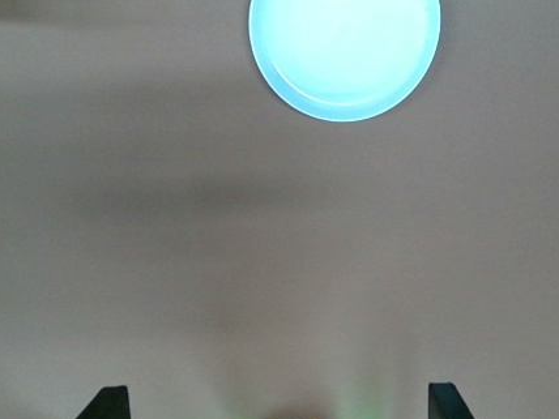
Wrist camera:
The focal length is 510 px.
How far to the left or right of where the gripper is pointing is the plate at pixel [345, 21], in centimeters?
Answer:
Right: 4.6 cm
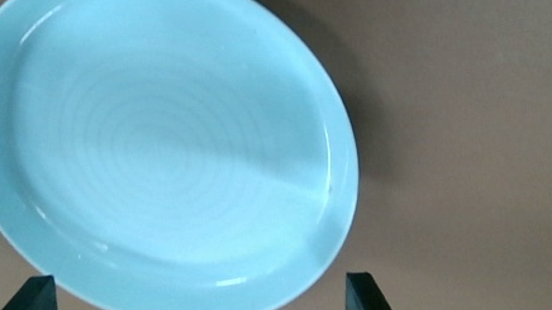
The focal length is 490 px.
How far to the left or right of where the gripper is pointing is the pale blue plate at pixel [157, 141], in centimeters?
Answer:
Left: 2.4 cm
